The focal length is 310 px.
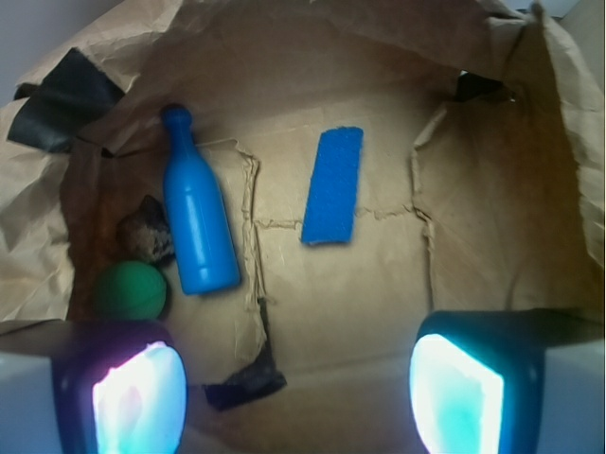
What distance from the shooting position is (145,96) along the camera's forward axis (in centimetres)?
16.3

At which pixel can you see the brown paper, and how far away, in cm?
(360, 293), 18.9 cm

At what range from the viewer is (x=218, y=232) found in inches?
6.75

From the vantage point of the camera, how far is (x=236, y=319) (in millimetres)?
187

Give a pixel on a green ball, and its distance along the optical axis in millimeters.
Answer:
[132,291], 166 millimeters

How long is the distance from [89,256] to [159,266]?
0.042 metres

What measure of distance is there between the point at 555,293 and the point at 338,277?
0.387ft

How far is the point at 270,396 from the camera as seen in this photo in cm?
18.6

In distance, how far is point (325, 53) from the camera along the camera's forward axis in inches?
6.90

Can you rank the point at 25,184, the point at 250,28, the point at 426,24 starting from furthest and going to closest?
the point at 250,28, the point at 426,24, the point at 25,184

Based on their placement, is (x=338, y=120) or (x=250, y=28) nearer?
(x=250, y=28)

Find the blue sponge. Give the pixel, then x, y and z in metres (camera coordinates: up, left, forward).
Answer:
[333, 184], at (0.027, -0.026, 0.177)

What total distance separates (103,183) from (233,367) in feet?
0.466

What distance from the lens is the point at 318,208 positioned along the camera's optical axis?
0.578 feet

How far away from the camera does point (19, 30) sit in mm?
187

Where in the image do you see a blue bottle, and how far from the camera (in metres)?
(196,218), 0.169 metres

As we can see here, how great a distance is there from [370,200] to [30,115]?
169mm

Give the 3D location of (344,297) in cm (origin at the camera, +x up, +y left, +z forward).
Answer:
(-4.0, -3.4, 18.9)

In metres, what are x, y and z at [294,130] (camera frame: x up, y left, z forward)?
(0.065, -0.004, 0.199)

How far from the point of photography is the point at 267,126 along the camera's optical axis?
19.9cm

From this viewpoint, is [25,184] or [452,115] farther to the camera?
[452,115]
